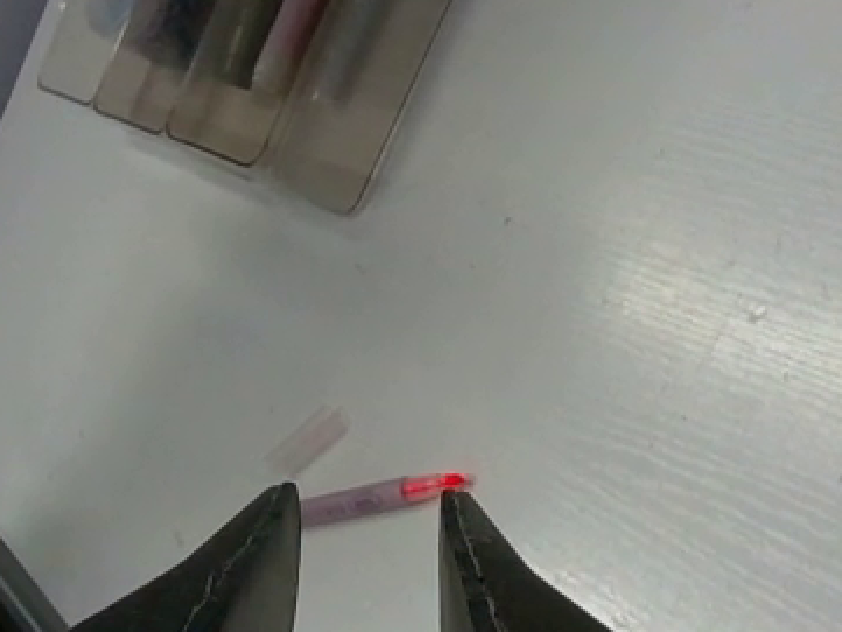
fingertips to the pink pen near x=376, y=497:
222 millimetres.
